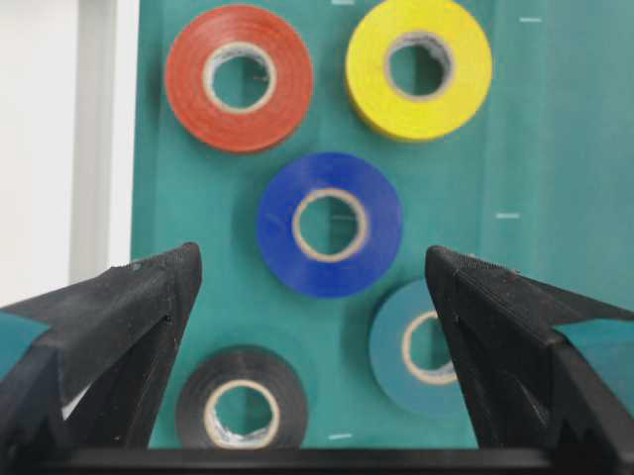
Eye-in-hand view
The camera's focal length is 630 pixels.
1. Tell me how far into the scene the point at (139, 189) sits, measured from the camera. Reply in plain English.
It's about 13.5 inches away.
2. Tell me how far into the scene the point at (40, 401) sits, measured from the camera. Reply in plain English.
It's about 3.4 inches away.
3. Tell me how far into the scene the black roll at (238, 412) sits, measured from the camera. Reply in plain English.
It's about 13.4 inches away.
4. Tell me how far into the scene the tape at (331, 225) sits, measured from the camera. Reply in plain English.
It's about 13.7 inches away.
5. Tell me how far into the scene the point at (285, 133) sits, measured from the camera. Reply in plain English.
It's about 12.9 inches away.
6. Tell me how far into the scene the point at (462, 23) sits, measured from the camera. Reply in plain English.
It's about 13.0 inches away.
